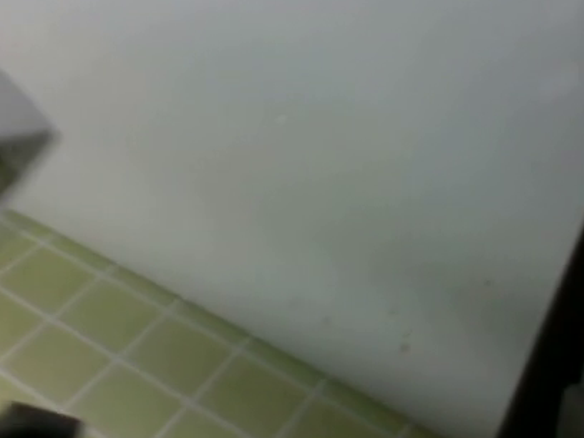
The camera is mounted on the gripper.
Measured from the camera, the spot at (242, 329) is 46 centimetres away.
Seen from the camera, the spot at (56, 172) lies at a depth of 47 centimetres.
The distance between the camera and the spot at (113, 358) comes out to 44 centimetres.
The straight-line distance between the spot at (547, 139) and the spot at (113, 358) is 25 centimetres.
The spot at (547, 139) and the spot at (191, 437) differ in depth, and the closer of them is the spot at (547, 139).
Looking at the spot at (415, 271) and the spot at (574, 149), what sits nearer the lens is the spot at (574, 149).
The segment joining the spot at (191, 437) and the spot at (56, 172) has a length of 16 centimetres.
